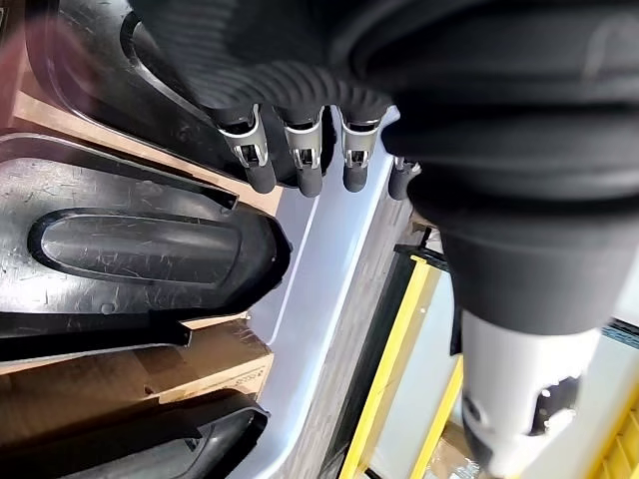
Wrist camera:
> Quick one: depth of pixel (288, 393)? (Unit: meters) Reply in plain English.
Seen from the camera, pixel (288, 393) lies at a depth of 0.418 m.
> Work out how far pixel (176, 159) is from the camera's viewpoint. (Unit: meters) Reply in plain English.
From where the picture was taken, pixel (176, 159) is about 0.282 m away.
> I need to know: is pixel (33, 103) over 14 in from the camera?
no
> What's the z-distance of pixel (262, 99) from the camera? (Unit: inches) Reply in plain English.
From the viewpoint of this photo, pixel (262, 99) is 3.6 in away.
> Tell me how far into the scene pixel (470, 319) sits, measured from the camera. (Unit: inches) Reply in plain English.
The z-distance from the camera to pixel (470, 319) is 2.6 in.
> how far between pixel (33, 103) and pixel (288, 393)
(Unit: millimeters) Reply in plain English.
Taking depth into account, pixel (33, 103) and pixel (288, 393) are 382 mm apart.
